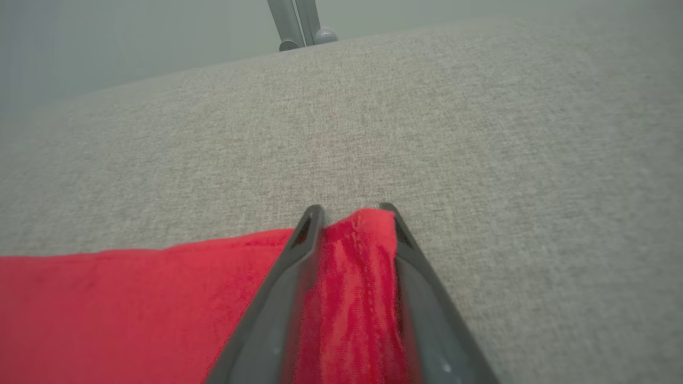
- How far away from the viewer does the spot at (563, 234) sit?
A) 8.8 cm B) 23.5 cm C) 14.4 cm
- A) 8.8 cm
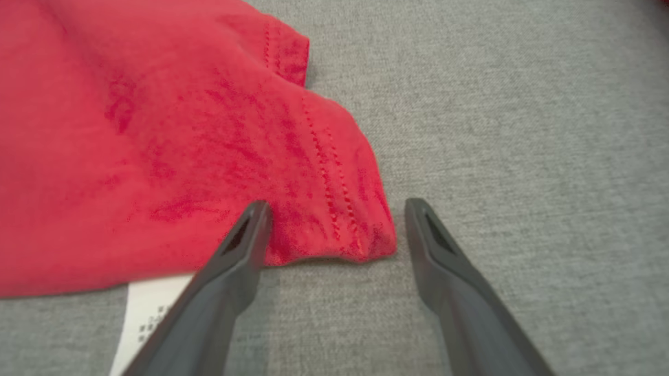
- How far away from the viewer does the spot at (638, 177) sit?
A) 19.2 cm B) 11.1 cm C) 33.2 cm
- B) 11.1 cm
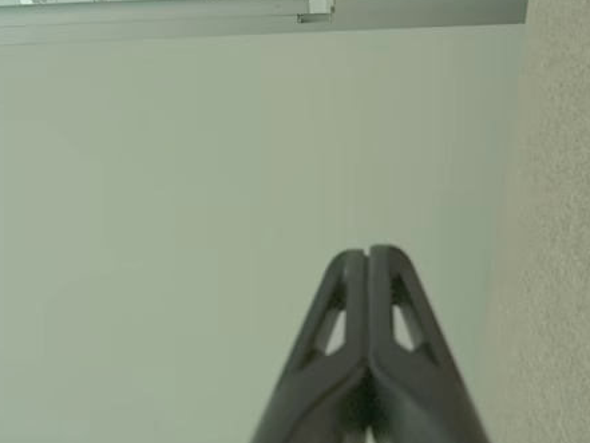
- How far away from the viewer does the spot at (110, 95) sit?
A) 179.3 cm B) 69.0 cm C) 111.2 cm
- B) 69.0 cm
